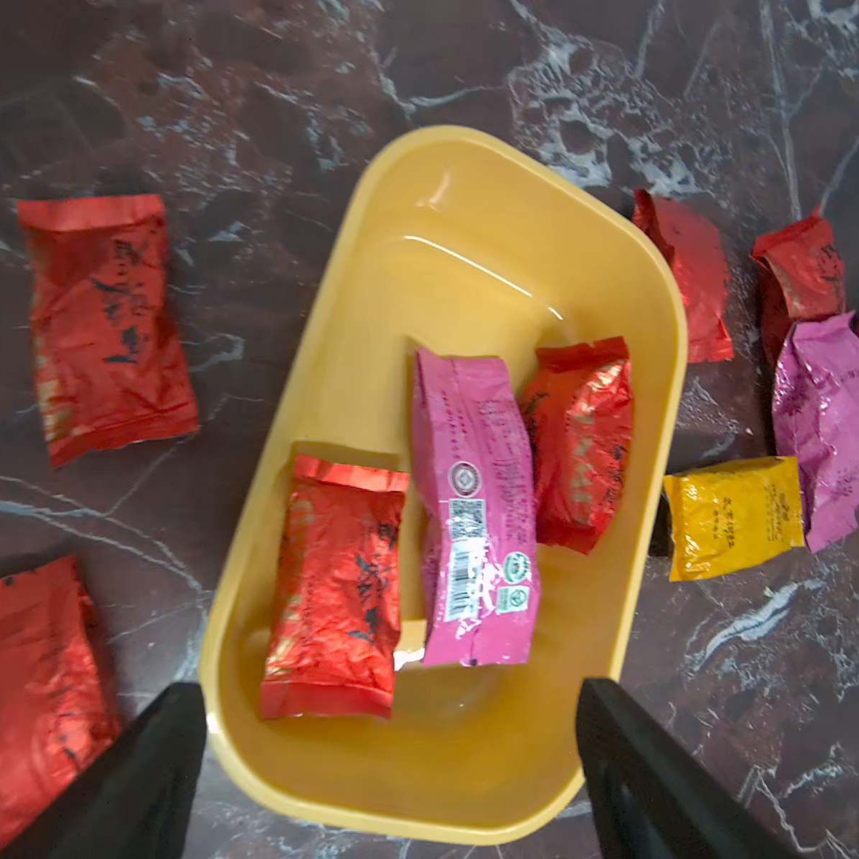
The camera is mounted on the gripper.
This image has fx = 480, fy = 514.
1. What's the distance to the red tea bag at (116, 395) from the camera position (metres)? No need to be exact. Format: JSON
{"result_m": 0.18}
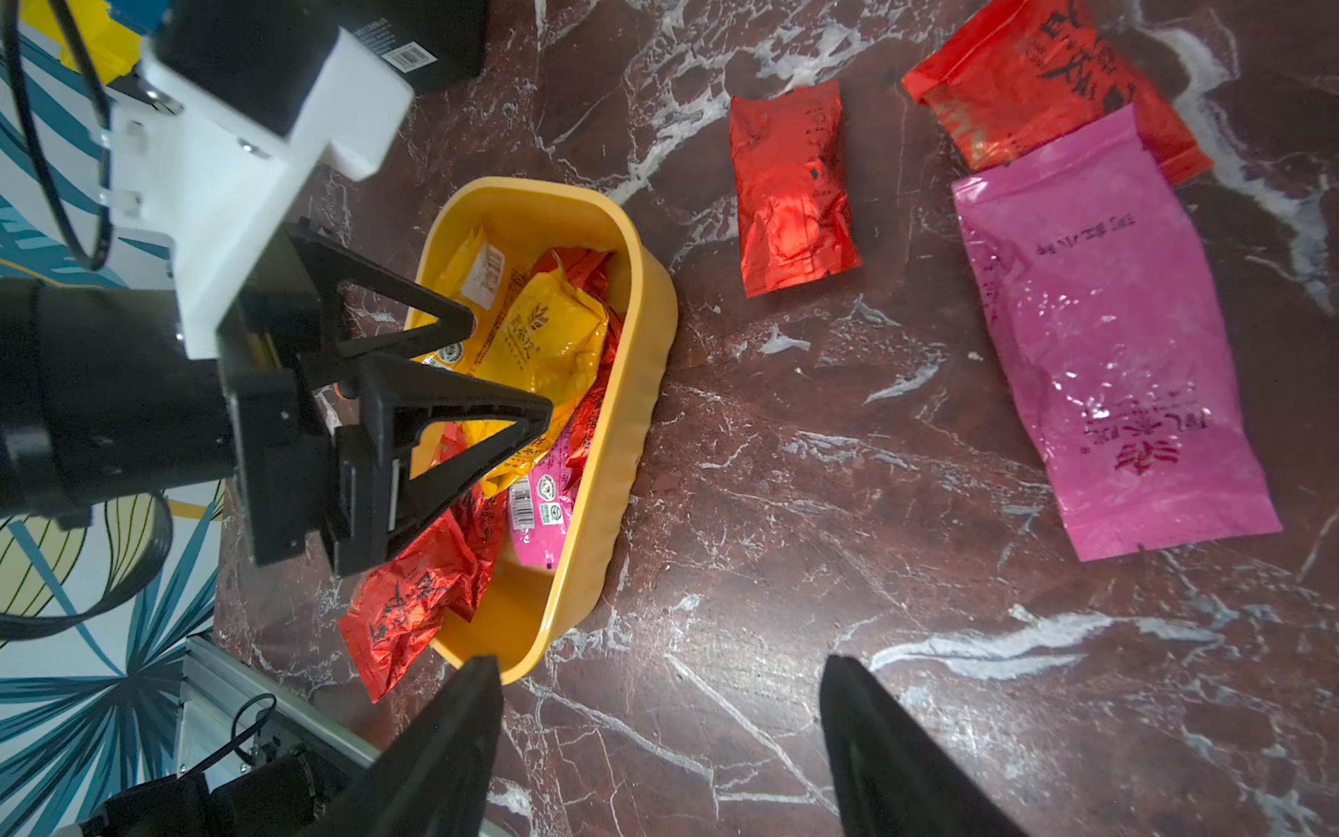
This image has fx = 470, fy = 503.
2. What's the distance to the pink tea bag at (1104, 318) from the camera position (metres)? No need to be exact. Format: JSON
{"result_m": 0.16}
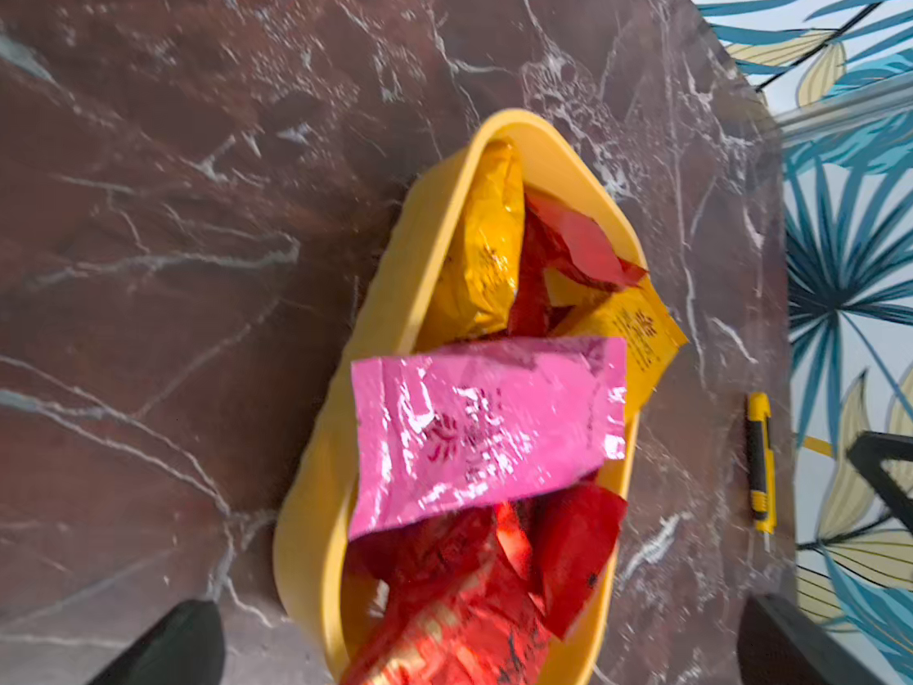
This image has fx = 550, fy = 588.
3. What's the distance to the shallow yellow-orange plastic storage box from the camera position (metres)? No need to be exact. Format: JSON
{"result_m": 0.17}
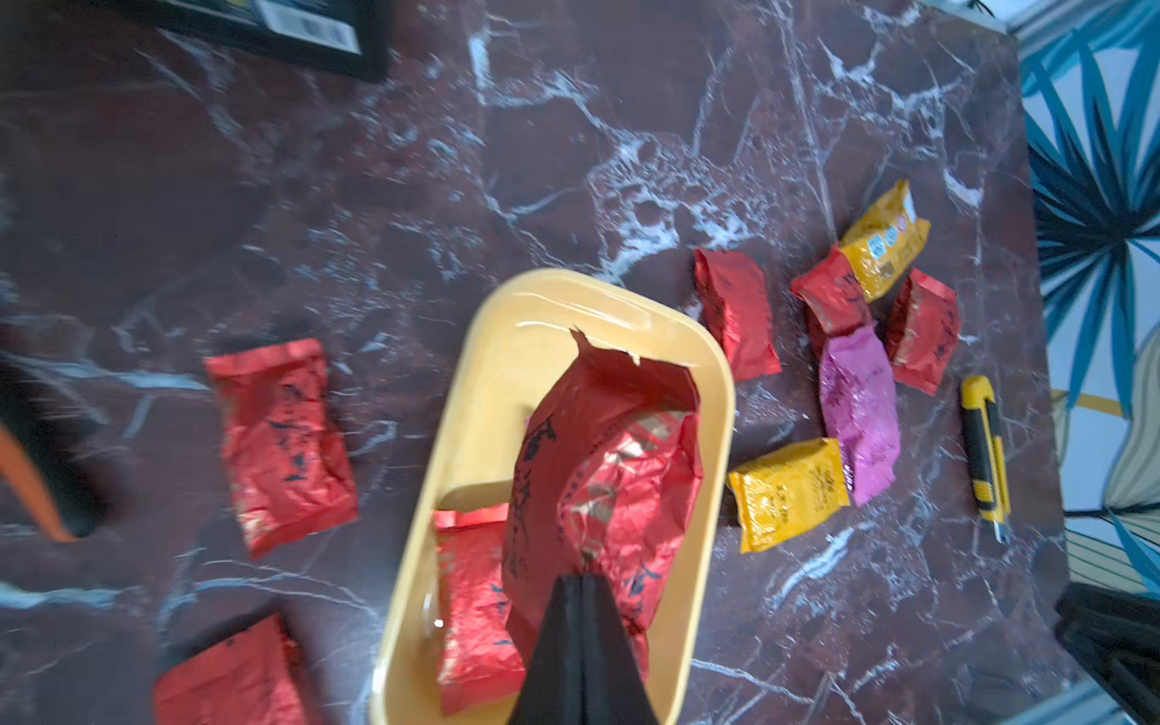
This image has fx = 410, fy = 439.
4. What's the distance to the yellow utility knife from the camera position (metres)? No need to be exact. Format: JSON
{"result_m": 0.40}
